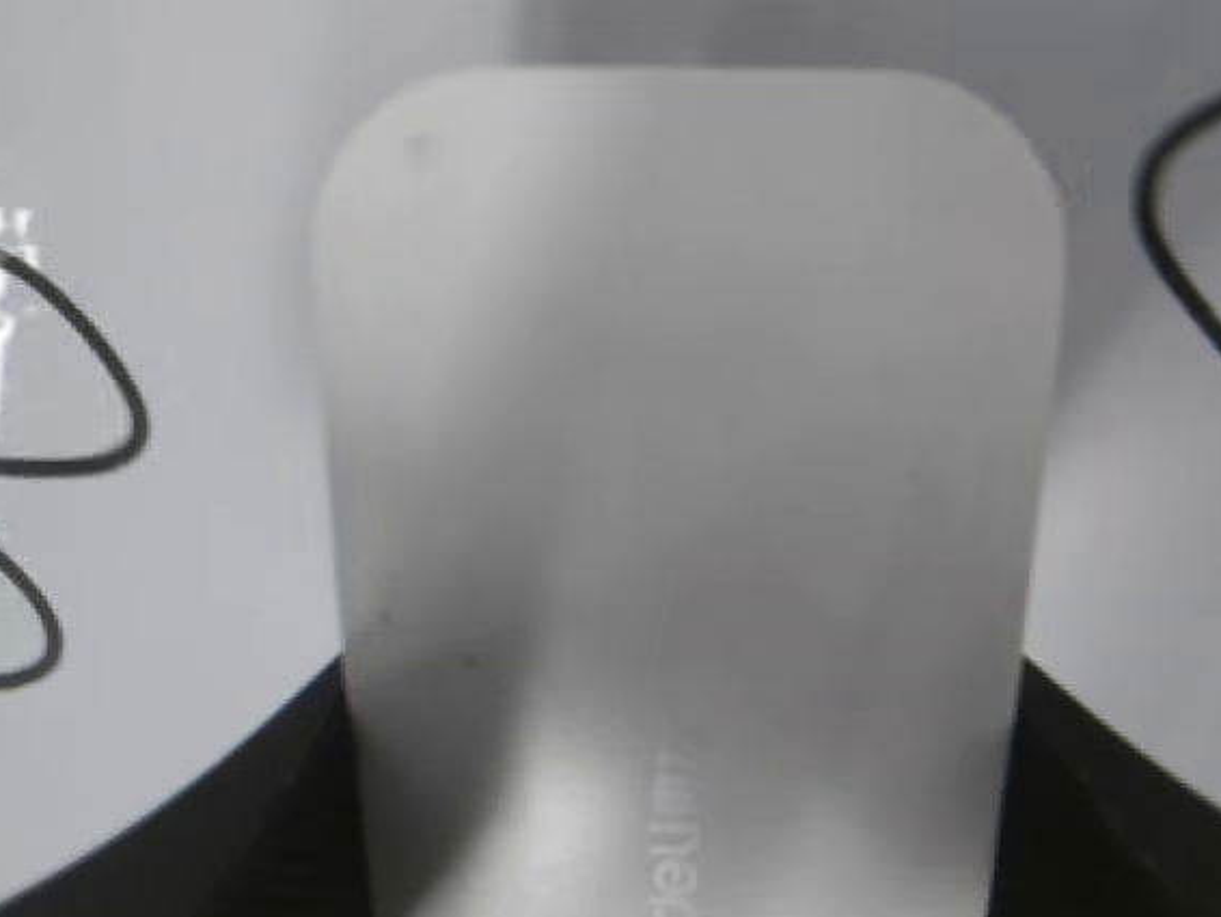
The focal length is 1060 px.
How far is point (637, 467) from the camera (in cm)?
9.2
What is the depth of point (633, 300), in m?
0.088
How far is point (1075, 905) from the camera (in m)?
0.083
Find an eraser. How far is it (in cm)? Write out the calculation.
Pixel: (680, 432)
Endpoints: (337, 551), (1030, 551)
Size in pixels = 1030 - 337 = 693 px
Real size ≈ 6.1 cm
Depth = focal length · real size / size in pixels = 1060 · 6.1 / 693 = 9.3 cm
